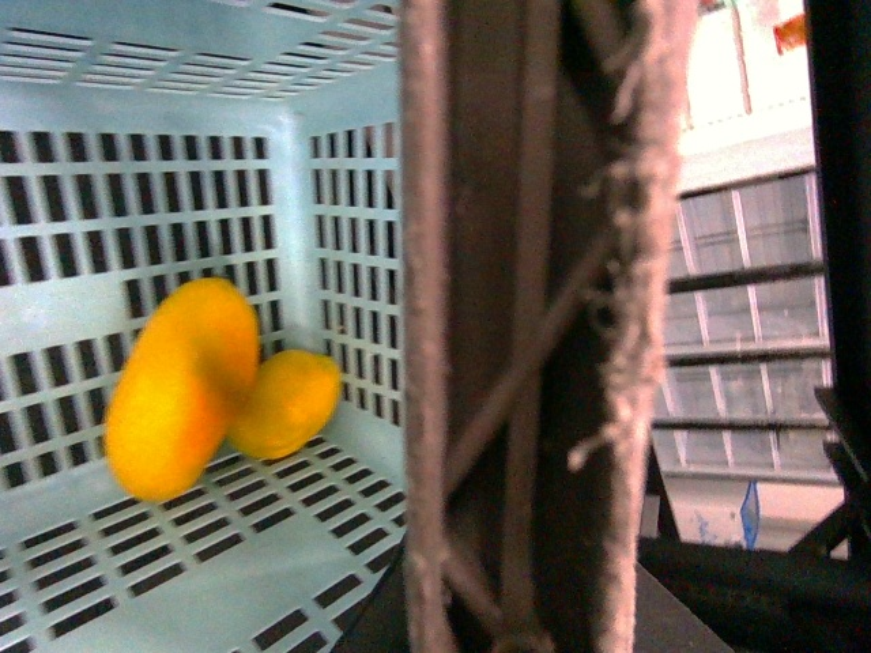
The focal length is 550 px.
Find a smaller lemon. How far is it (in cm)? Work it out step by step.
Position in the image: (294, 395)
Edges: (264, 457), (314, 354)
Size in the image = √((314 - 264)² + (457 - 354)²) = 114 px
Actual size ≈ 7.0 cm
Distance from the camera = focal length · actual size / size in the image = 550 · 7.0 / 114 = 33.8 cm
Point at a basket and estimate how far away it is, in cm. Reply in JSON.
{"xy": [188, 139], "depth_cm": 29.8}
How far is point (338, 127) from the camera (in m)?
0.303
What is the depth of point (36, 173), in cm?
24.8
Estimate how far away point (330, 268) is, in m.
0.336
